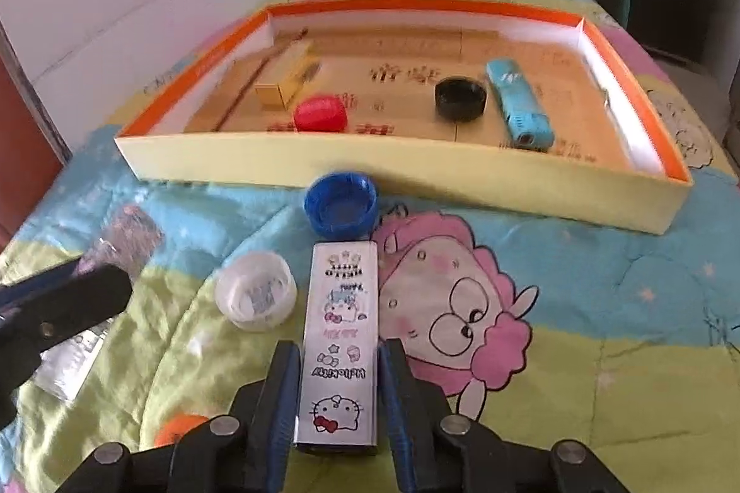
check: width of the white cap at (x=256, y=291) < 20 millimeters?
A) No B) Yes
A

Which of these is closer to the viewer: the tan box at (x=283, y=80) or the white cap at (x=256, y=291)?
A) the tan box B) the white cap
B

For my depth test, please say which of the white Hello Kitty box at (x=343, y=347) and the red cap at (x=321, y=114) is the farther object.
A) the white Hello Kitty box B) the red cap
B

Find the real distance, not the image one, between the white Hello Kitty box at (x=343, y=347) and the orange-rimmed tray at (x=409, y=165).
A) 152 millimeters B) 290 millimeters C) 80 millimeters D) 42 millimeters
C

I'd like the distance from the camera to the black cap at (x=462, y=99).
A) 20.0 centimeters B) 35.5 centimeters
A

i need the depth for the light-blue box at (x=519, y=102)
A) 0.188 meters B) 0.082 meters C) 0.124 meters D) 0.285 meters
A

